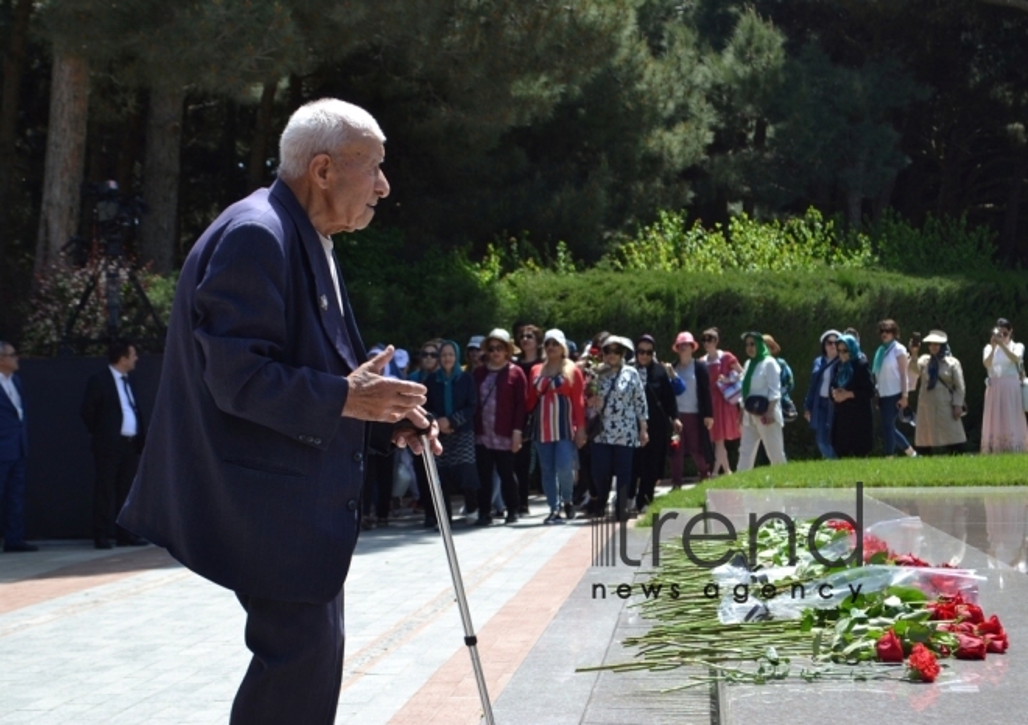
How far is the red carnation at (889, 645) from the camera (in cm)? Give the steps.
Opposite edges: (889, 629), (889, 662)
Real size ≈ 11.6 cm
Apparent size = 662 - 629 = 33 px
Focal length ≈ 1550 px
Distance = focal length * real size / apparent size = 1550 * 11.6 / 33 = 544.8 cm
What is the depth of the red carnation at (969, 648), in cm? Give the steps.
Opposite edges: (955, 652), (986, 652)
Real size ≈ 11.2 cm
Apparent size = 986 - 955 = 31 px
Distance = focal length * real size / apparent size = 1550 * 11.2 / 31 = 560.0 cm
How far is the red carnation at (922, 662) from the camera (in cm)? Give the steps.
Opposite edges: (922, 643), (922, 681)
Real size ≈ 12.6 cm
Apparent size = 681 - 643 = 38 px
Distance = focal length * real size / apparent size = 1550 * 12.6 / 38 = 513.9 cm
